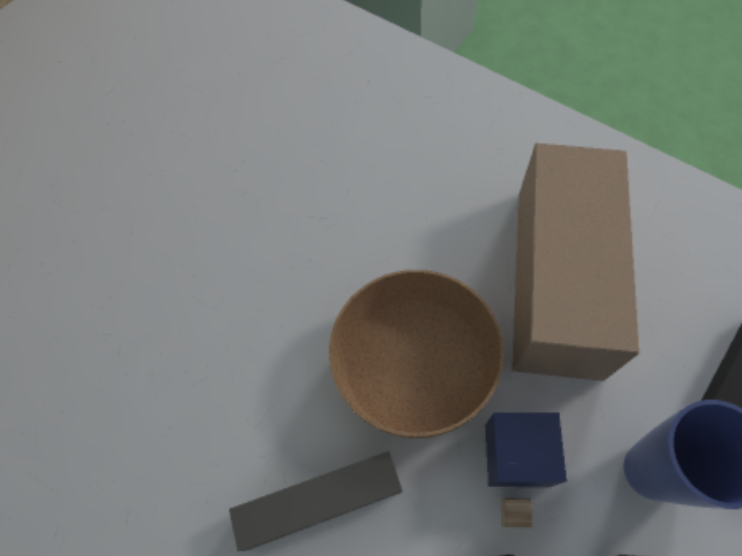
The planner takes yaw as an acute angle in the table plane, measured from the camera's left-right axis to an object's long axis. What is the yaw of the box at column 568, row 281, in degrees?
82
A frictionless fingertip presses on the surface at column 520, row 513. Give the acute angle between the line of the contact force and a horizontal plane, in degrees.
90
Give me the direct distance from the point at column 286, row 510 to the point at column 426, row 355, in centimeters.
14.2
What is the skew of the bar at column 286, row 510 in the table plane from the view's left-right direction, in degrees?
18
